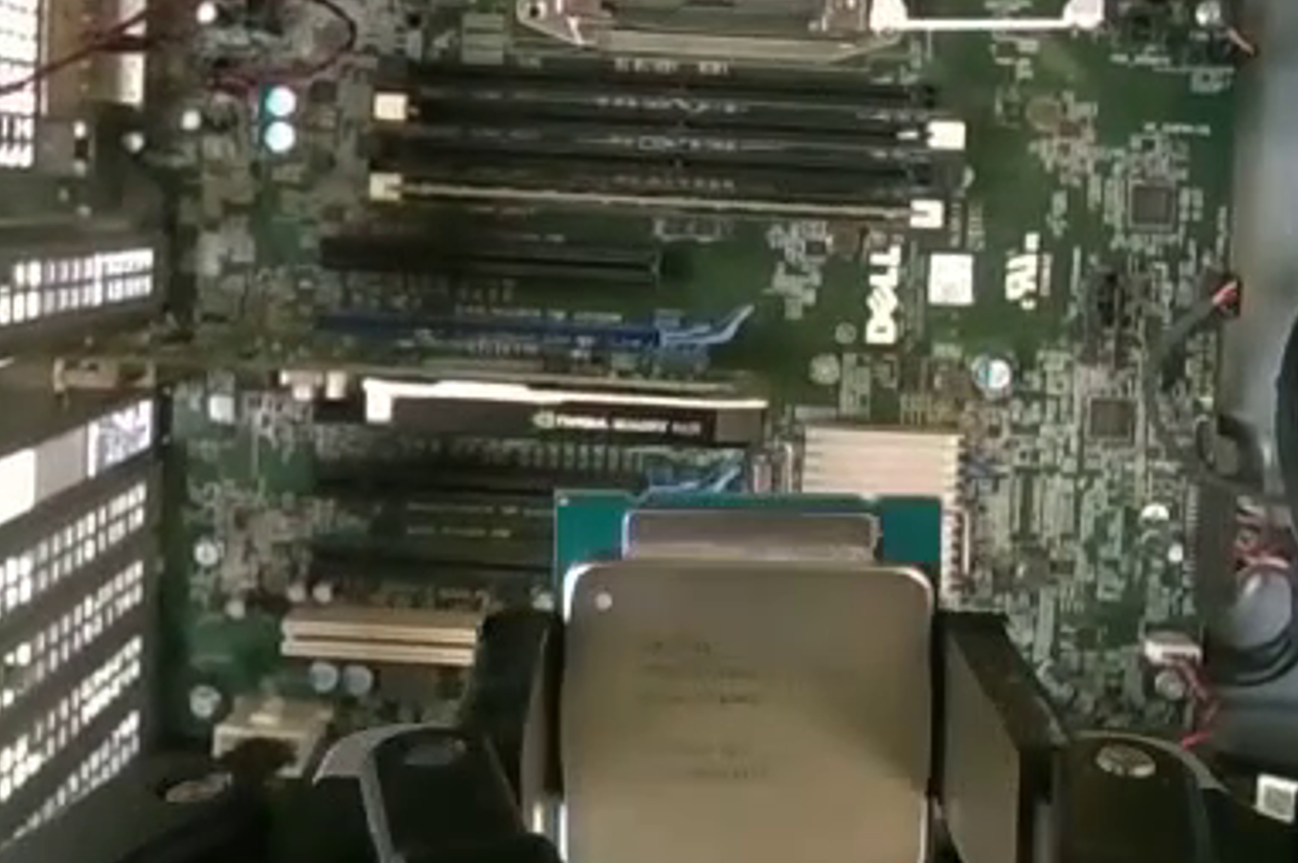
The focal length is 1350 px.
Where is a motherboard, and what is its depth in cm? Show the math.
Location: (694, 83)
Opposite edges: (133, 145), (1227, 157)
Size in the image = sqrt((1227 - 133)^2 + (157 - 145)^2) = 1094 px
Actual size ≈ 29.4 cm
Distance from the camera = focal length * actual size / size in the image = 1350 * 29.4 / 1094 = 36.3 cm
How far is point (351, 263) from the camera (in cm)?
35.9
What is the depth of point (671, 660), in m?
0.16
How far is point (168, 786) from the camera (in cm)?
10.2
